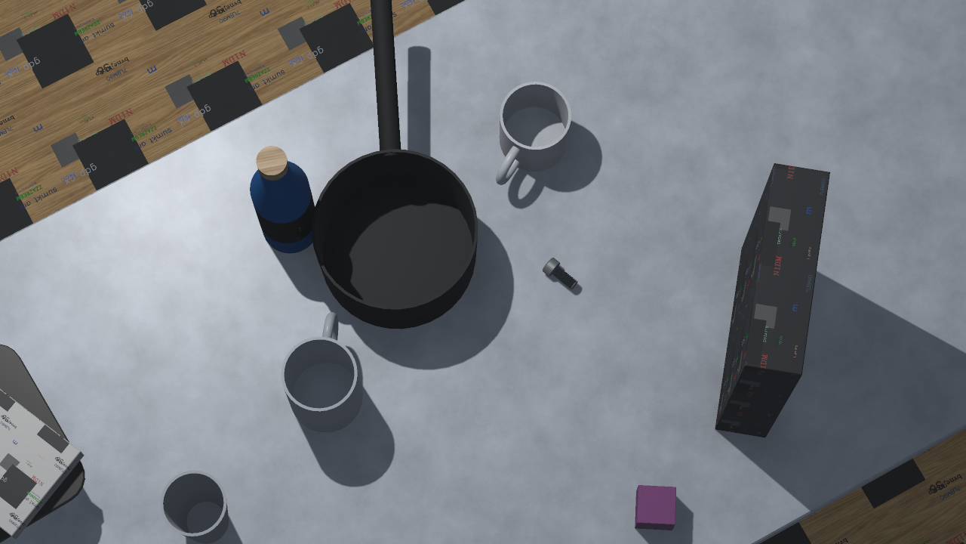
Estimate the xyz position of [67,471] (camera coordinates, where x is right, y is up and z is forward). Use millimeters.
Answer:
(-413, -198, 2404)

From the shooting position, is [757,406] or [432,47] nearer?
[757,406]

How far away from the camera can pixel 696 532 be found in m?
2.479

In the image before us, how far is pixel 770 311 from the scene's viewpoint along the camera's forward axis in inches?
87.68

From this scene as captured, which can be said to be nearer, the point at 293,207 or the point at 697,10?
the point at 293,207

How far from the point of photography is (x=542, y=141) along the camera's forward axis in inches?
101.70

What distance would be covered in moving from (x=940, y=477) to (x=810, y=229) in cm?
96.4

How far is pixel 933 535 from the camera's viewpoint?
3.097 metres

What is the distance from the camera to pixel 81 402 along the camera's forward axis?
2.515 meters

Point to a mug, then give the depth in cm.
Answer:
(533, 128), 258.7 cm

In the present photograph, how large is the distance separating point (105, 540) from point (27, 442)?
14.6cm

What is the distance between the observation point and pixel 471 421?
8.232 ft

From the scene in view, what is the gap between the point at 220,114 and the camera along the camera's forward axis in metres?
3.245

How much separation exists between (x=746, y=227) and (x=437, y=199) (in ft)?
1.082

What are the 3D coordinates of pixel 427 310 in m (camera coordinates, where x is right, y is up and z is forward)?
(-0.057, -0.040, 2.480)

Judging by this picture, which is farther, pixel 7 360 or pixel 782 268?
pixel 7 360

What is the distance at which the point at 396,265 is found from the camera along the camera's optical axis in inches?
100.32

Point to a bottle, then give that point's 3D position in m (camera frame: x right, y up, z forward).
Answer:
(282, 201), at (-0.199, 0.070, 2.402)

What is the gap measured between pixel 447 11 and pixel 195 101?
717 millimetres
